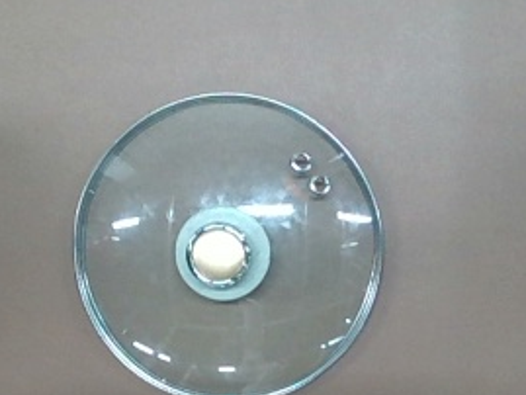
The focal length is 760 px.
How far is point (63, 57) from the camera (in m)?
0.585
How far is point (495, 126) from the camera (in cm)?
56.3
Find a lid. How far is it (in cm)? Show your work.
Location: (190, 337)
Edges: (75, 250), (384, 250)
Apparent size = 384 − 75 = 309 px
True size ≈ 24.2 cm
Depth = focal length × true size / apparent size = 760 × 24.2 / 309 = 59.5 cm
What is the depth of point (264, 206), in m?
0.585
